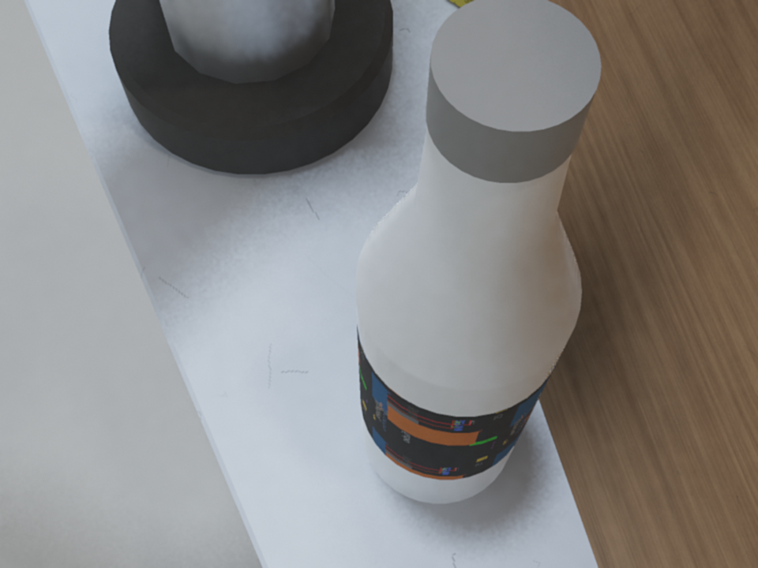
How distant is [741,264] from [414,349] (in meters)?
0.080

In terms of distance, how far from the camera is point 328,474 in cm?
36.8

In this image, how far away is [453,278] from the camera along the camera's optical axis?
21.2 centimetres

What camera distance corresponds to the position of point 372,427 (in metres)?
0.320

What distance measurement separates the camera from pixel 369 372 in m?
0.273

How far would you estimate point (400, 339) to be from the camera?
23.5 centimetres

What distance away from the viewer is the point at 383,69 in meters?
0.416

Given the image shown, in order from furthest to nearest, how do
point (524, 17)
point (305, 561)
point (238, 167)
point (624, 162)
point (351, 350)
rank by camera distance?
point (238, 167), point (351, 350), point (305, 561), point (624, 162), point (524, 17)

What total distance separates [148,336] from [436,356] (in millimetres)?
1007

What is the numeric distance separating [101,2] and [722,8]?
1.189 ft

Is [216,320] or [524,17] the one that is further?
[216,320]

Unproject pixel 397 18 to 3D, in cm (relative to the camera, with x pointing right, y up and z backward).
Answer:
(0.9, 13.0, -46.3)

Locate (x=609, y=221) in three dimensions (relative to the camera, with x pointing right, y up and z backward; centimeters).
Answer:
(6.3, 1.7, -25.9)

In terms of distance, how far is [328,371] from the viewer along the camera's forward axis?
38.6 cm

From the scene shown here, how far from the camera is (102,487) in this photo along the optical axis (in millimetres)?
1111

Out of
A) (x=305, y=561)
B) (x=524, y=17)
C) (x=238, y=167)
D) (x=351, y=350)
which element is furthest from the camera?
(x=238, y=167)

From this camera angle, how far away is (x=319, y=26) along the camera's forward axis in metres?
0.399

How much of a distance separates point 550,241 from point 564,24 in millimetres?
58

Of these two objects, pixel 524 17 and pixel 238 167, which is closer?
pixel 524 17

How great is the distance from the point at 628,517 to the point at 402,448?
7.6 centimetres

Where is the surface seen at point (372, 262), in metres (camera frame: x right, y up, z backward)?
(-0.002, 0.005, -0.239)

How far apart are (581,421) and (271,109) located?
0.181 m
